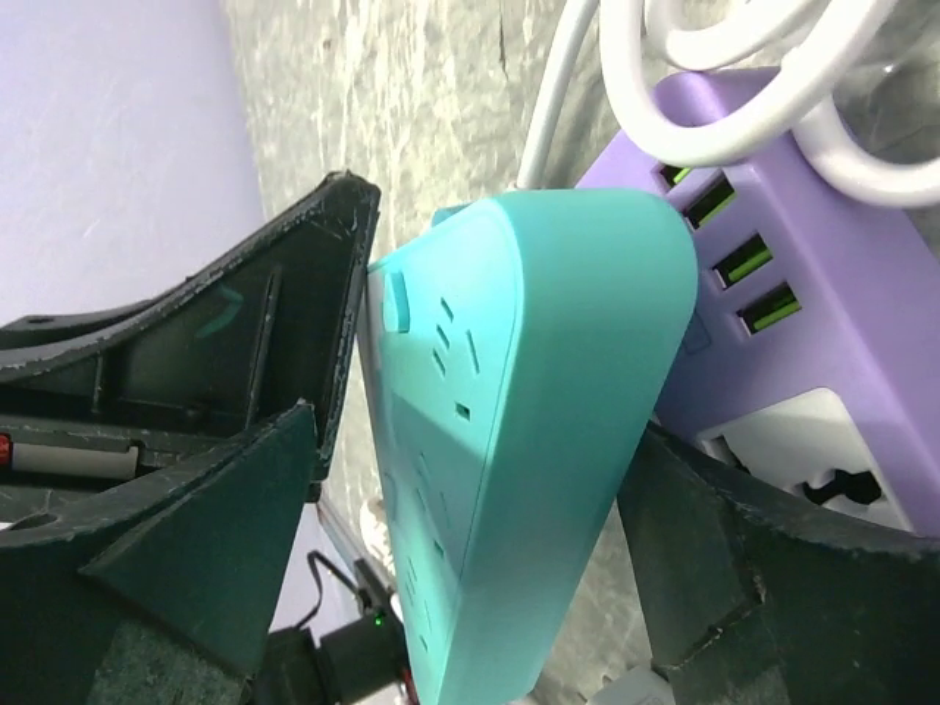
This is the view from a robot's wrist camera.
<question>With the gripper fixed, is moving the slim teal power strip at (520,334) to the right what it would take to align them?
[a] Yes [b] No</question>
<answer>[b]</answer>
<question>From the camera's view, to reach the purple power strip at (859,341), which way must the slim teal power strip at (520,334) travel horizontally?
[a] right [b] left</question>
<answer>[a]</answer>
